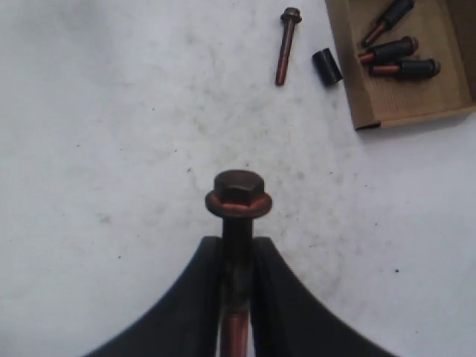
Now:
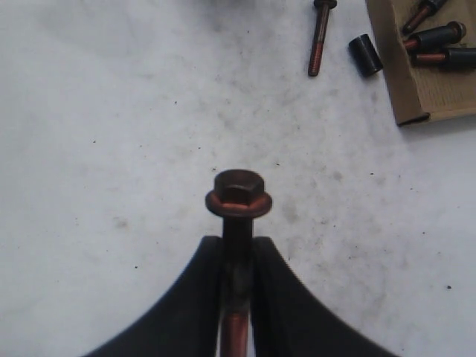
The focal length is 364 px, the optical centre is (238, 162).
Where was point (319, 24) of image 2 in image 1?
[285, 38]
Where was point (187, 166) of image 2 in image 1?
[165, 168]
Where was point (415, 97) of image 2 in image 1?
[368, 105]
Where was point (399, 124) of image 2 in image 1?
[356, 129]
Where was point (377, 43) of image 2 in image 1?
[338, 55]
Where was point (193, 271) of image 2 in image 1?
on the gripper
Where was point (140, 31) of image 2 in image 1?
[121, 43]
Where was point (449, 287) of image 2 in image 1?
[397, 271]
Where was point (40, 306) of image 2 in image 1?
[33, 293]
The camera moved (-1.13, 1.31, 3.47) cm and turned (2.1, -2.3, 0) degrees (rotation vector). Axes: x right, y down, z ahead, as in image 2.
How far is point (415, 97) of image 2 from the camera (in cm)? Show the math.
Same point in image 1: (368, 105)
Lens distortion: small
Without the rotation = (368, 105) rotated by (-2.1, 2.3, 0) degrees = (384, 118)
Shift in x = 384 − 415 = -31 px
Pixels from centre = 384 − 238 = 146 px
Depth = (focal length × move right − pixels from centre × move ahead) ÷ shift = (364 × (-1.13) − 146 × 3.47) ÷ (-31) = (-411.32 − 506.62) ÷ (-31) = -917.94 ÷ (-31) = 29.6 cm
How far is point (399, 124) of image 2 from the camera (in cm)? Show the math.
Same point in image 1: (356, 129)
Lens distortion: small
Without the rotation = (356, 129) rotated by (-2.1, 2.3, 0) degrees = (372, 142)
Shift in x = 372 − 399 = -27 px
Pixels from centre = 372 − 238 = 134 px
Depth = (focal length × move right − pixels from centre × move ahead) ÷ shift = (364 × (-1.13) − 134 × 3.47) ÷ (-27) = (-411.32 − 464.98) ÷ (-27) = -876.3 ÷ (-27) = 32.5 cm
